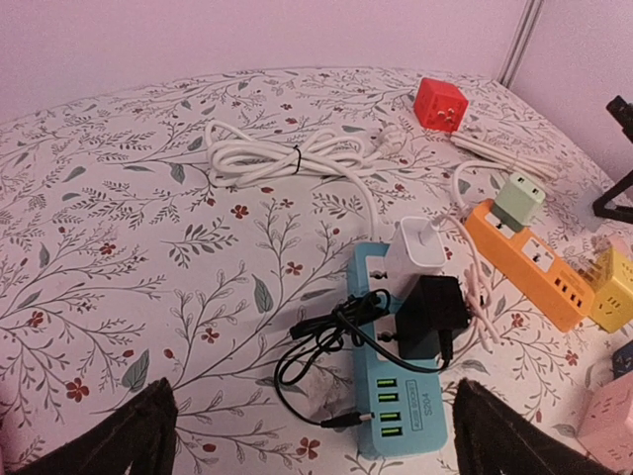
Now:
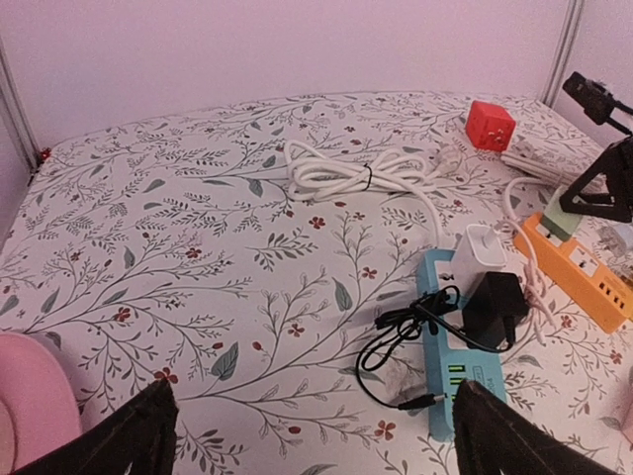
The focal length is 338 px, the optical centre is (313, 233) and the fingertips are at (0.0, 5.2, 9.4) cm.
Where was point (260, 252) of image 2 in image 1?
[176, 247]
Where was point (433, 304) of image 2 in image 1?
[359, 310]
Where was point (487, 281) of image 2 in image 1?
[420, 287]
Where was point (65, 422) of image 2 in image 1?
out of view
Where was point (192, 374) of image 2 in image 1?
[103, 385]
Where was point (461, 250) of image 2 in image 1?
[396, 246]
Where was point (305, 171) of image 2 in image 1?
[225, 155]
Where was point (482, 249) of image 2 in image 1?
[418, 246]
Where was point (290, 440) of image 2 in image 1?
[204, 459]
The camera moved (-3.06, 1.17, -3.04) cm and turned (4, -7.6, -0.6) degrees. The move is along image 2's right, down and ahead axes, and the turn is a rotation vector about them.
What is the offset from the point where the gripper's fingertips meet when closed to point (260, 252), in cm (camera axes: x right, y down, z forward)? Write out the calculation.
In image 1: (176, 247)
Lens distortion: too large to triangulate
Estimated depth ≈ 31.5 cm
Right of the camera = (x - centre x) * depth / focal length = (260 - 313) * 31.5 / 338 = -4.9 cm
Down from the camera = (y - centre y) * depth / focal length = (252 - 233) * 31.5 / 338 = 1.8 cm
Offset = (right, down, depth) - fingertips = (-4.9, 1.8, 31.5) - (0.0, 5.2, 9.4) = (-4.9, -3.4, 22.1) cm
Would the fingertips close on that exact spot? no
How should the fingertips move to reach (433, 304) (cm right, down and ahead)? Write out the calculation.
In image 1: (359, 310)
Lens distortion: too large to triangulate
Estimated depth ≈ 21.4 cm
Right of the camera ≈ 8.1 cm
Down from the camera ≈ 4.8 cm
Offset = (right, down, depth) - fingertips = (8.1, 4.8, 21.4) - (0.0, 5.2, 9.4) = (8.1, -0.4, 12.0) cm
Would the fingertips close on that exact spot? no
